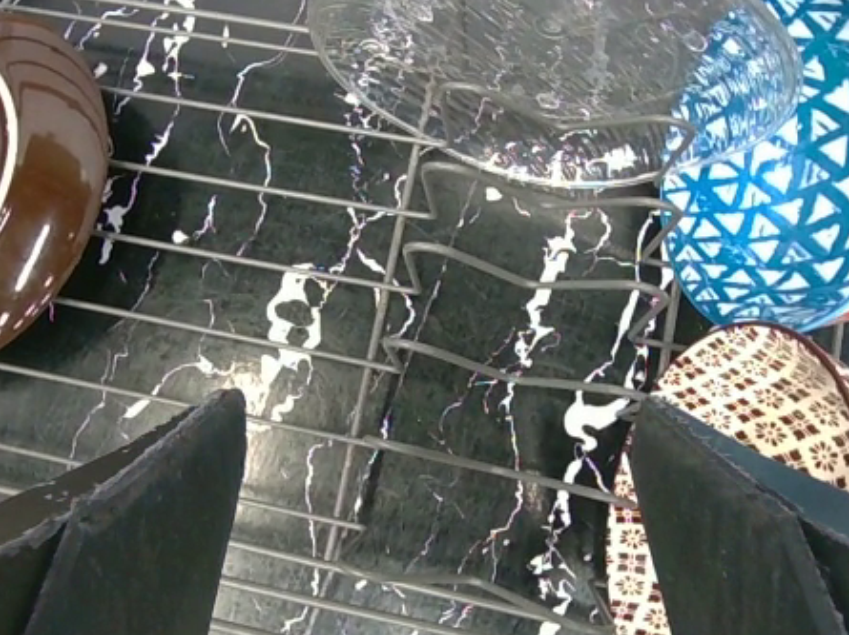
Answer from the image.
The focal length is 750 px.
For the dish rack at x=428, y=180 and the beige patterned bowl at x=760, y=384, the object farther from the fingertips of the gripper is the dish rack.
In the frame, the blue patterned bowl at x=788, y=233 relative to the dish rack at x=428, y=180 is on the right.
